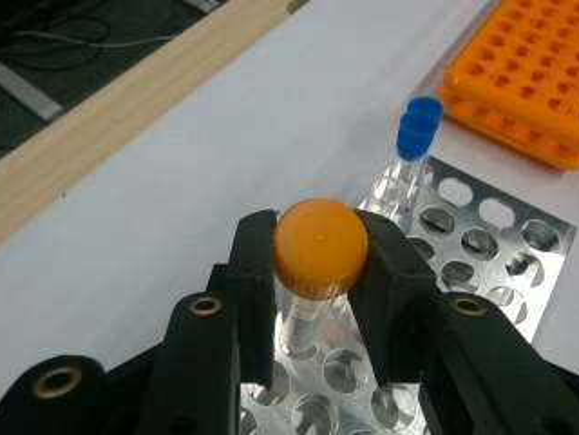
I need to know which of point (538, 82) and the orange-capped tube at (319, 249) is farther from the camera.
Point (538, 82) is farther.
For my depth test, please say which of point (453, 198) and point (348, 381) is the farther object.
Looks like point (453, 198).
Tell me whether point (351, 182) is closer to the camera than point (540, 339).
No
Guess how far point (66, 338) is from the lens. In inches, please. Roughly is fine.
Roughly 10 in from the viewpoint.
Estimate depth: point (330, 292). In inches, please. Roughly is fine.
The camera is 4 in from point (330, 292).
